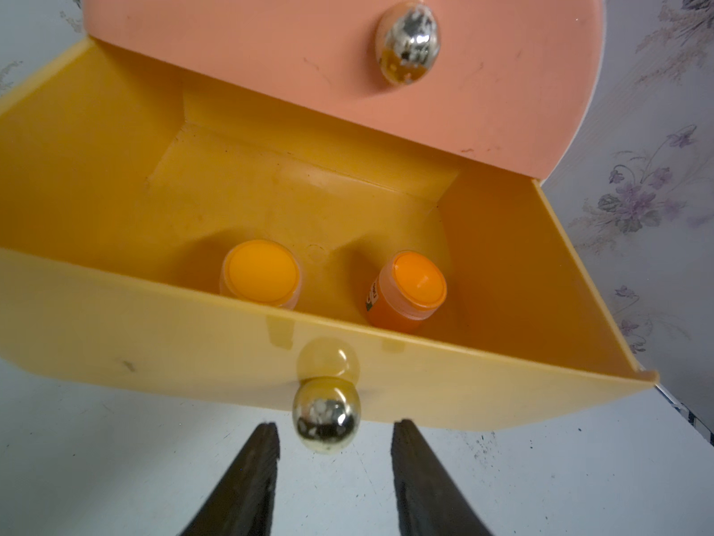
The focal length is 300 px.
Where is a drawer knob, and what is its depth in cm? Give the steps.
Pixel: (407, 32)
Edges: (375, 43), (440, 43)
Apparent size = 440 - 375 = 65 px
Real size: about 2.2 cm
Distance from the camera = focal length * real size / apparent size = 300 * 2.2 / 65 = 10.2 cm
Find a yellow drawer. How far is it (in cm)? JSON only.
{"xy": [89, 198], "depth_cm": 12.2}
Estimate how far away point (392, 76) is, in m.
0.108
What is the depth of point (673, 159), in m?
0.370
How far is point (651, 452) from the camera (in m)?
0.320
